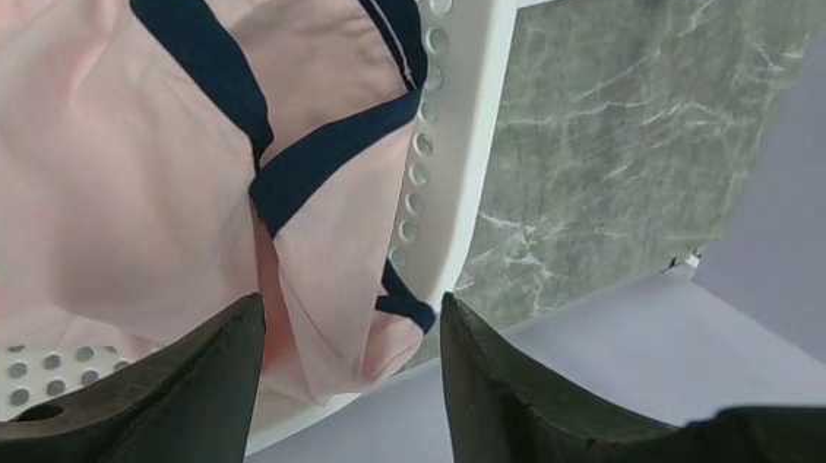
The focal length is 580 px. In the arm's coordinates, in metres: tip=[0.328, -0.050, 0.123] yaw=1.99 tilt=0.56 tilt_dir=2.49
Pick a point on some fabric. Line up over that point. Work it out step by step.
Fabric: pixel (122, 62)
Where the gripper would land: (306, 253)
Offset right in the image ~ -0.034 m
Offset up in the image ~ 0.054 m
Image right, in the arm's axes = (cos(yaw), sin(yaw)) = (cos(1.99), sin(1.99)) = (-0.407, 0.913)
Image up, in the arm's axes = (-sin(yaw), cos(yaw)) = (-0.913, -0.407)
Move = offset right * image right + offset up * image up = -0.034 * (-0.407, 0.913) + 0.054 * (-0.913, -0.407) = (-0.035, -0.053) m
Target = tip + move = (0.328, -0.050) + (-0.035, -0.053) = (0.293, -0.103) m
Length of the move = sqrt((-0.035)**2 + (-0.053)**2) = 0.064 m
Lined up to begin with (within 0.02 m)? 0.064 >= 0.02, so no
